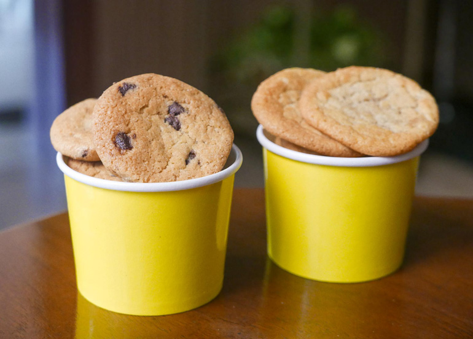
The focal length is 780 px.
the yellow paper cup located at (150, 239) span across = 0.082 m
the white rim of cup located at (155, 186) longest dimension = 0.089 m
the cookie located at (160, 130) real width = 0.075 m
